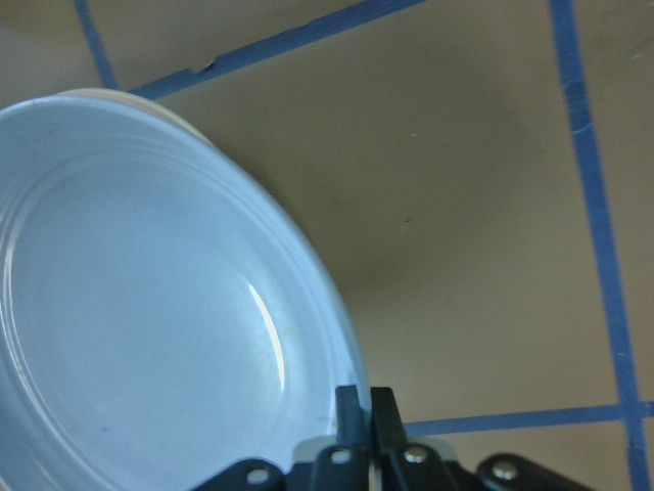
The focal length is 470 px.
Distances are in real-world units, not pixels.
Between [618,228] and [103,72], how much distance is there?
0.982 ft

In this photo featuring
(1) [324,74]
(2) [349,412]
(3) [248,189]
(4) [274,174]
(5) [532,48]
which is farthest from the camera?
(4) [274,174]

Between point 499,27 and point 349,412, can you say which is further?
point 499,27

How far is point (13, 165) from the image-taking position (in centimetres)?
17.6

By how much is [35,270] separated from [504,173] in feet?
0.74

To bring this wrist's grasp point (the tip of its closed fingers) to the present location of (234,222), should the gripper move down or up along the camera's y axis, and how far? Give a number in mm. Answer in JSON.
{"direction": "up", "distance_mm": 68}

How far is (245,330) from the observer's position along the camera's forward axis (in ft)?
0.63

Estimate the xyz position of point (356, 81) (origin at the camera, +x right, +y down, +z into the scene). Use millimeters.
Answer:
(12, -84, 248)

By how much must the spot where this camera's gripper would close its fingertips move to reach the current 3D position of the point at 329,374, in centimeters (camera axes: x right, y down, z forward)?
(-1.2, -1.1, 1.4)

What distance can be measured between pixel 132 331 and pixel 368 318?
13.3cm

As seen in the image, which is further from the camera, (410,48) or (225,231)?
(410,48)

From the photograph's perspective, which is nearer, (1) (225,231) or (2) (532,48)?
(1) (225,231)

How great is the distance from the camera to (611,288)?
24.3 cm

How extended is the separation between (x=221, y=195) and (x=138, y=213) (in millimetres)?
39

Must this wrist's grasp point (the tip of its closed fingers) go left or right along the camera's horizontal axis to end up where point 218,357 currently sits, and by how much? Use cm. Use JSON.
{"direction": "left", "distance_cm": 5.9}

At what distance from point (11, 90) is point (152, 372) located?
22.2 cm

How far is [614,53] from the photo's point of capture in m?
0.22

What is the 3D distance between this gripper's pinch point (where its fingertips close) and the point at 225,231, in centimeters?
8.6

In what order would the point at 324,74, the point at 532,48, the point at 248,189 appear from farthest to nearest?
the point at 324,74 → the point at 532,48 → the point at 248,189

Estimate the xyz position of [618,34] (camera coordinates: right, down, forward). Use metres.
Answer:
(0.130, -0.094, 0.213)

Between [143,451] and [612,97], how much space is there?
0.889 ft

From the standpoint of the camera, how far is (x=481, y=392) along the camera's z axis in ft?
0.90

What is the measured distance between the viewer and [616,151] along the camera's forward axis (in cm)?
22.6

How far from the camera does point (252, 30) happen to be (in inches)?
10.01

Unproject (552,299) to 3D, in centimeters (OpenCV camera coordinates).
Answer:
(11.7, 3.0, 25.2)

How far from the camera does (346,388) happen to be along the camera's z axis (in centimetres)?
15.7

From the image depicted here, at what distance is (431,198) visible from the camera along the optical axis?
0.25 m
